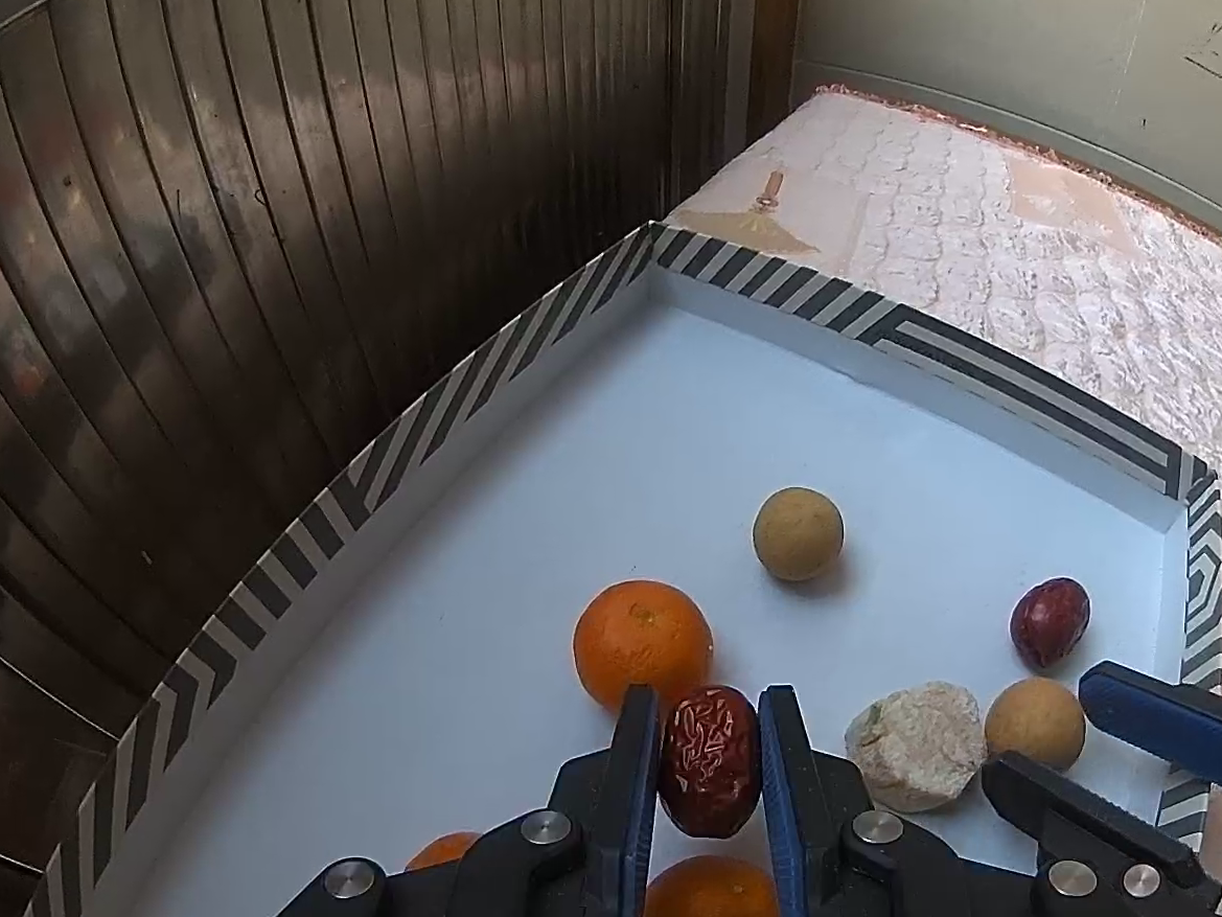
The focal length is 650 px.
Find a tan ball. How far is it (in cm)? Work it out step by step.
Location: (797, 529)
Edges: (798, 487), (798, 580)
Apparent size = 580 − 487 = 93 px
Actual size ≈ 2.4 cm
Distance from the camera = focal length × actual size / apparent size = 650 × 2.4 / 93 = 16.8 cm
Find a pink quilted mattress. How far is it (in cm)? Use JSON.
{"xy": [953, 246], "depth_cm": 30.1}
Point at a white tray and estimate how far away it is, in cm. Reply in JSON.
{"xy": [378, 694], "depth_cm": 15.1}
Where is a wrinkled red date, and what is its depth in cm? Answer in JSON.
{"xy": [710, 775], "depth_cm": 10.6}
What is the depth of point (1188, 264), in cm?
35.0
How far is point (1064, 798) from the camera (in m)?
0.106
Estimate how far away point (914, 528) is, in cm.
19.0
